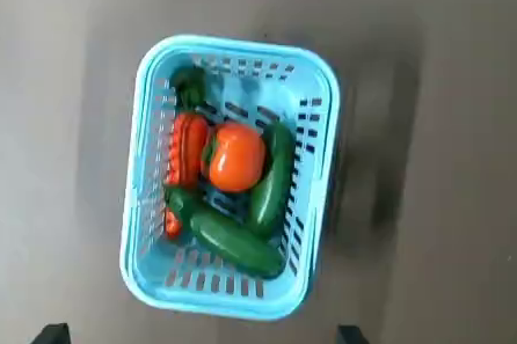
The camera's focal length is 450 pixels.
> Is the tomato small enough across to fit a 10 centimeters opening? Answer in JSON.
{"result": true}
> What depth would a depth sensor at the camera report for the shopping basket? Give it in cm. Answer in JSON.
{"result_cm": 49.4}
